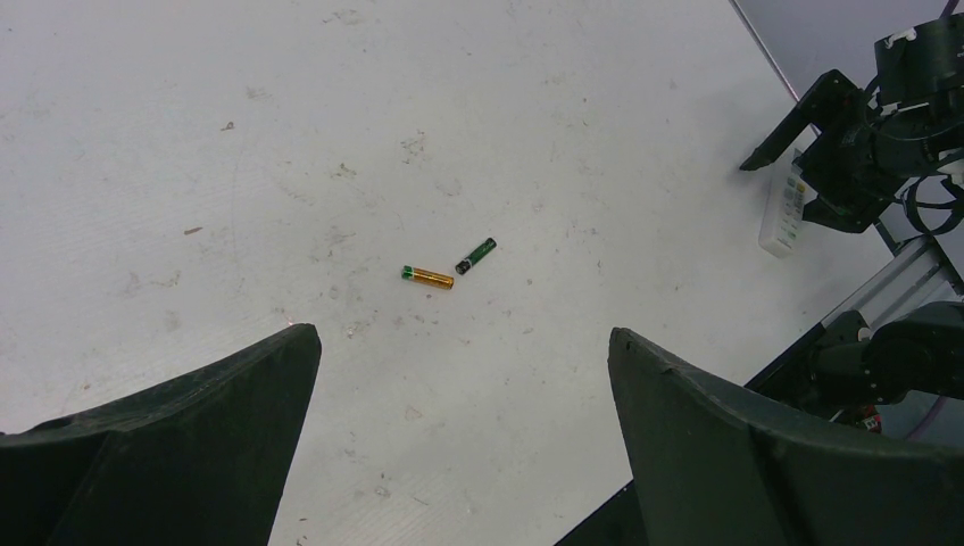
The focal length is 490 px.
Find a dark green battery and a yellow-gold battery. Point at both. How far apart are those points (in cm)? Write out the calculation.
Dark green battery: at (473, 258), depth ~ 42.6 cm
Yellow-gold battery: at (413, 273), depth ~ 40.5 cm
Offset across the image ~ 5.1 cm
Depth offset = 42.6 - 40.5 = 2.1 cm
Straight-line distance = sqrt(offset across the image**2 + depth offset**2) = sqrt(5.1**2 + 2.1**2) = 5.5 cm
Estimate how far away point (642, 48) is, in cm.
57.7
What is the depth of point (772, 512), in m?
0.07
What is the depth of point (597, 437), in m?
0.42
